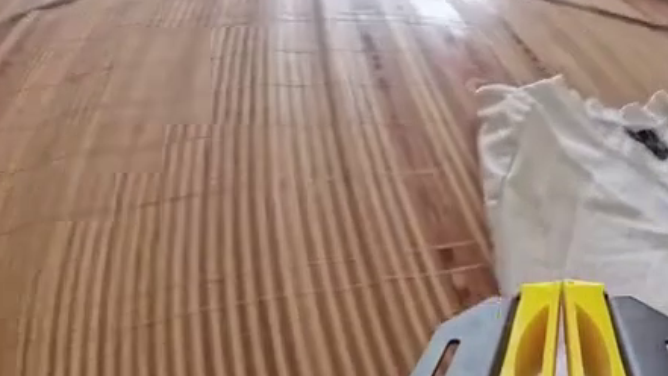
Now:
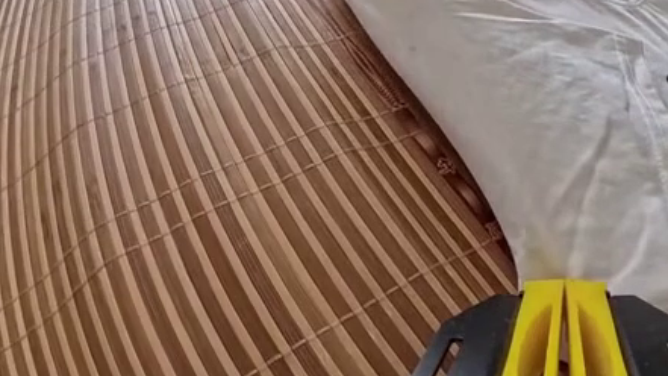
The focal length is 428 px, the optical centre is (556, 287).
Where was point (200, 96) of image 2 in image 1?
[288, 199]
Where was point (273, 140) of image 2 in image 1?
[334, 254]
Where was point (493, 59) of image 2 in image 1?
[532, 221]
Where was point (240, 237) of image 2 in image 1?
[288, 325]
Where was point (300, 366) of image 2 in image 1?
out of view
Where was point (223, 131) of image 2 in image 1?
[297, 234]
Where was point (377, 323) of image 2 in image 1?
out of view
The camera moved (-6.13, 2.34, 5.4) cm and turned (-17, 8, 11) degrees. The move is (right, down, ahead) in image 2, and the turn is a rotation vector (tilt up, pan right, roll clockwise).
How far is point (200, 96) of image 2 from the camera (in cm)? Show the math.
Same point in image 1: (288, 199)
Lens distortion: too large to triangulate
Depth ≈ 27.4 cm
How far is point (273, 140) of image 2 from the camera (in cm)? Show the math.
Same point in image 1: (334, 254)
Lens distortion: too large to triangulate
Depth ≈ 29.2 cm
